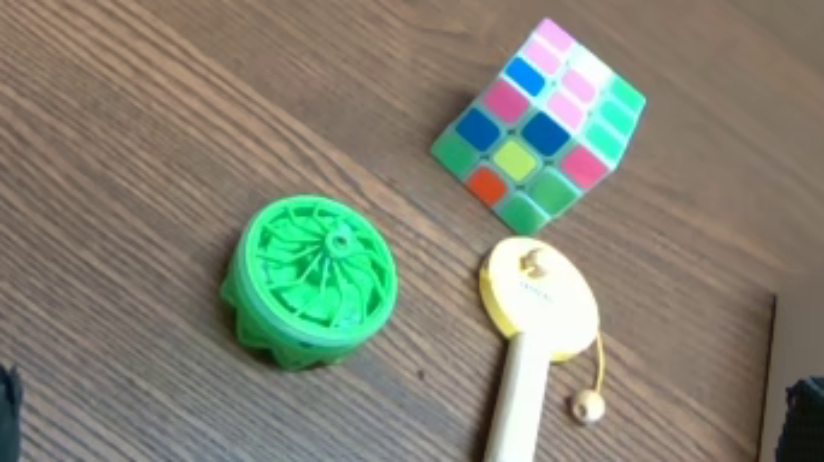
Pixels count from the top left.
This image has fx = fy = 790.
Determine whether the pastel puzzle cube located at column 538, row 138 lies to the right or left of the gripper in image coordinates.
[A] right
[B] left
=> A
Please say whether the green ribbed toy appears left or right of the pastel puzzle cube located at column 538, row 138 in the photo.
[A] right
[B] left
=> B
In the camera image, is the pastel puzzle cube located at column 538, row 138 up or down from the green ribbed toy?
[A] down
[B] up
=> B
